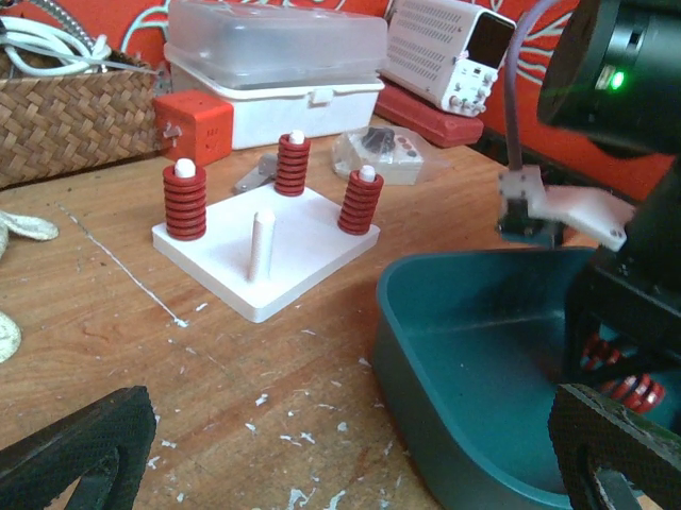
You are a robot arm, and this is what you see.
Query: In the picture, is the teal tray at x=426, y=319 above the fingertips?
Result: Yes.
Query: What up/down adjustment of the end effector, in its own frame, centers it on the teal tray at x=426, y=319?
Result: 9.8 centimetres down.
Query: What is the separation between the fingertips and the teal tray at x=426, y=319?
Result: 21.4 centimetres.
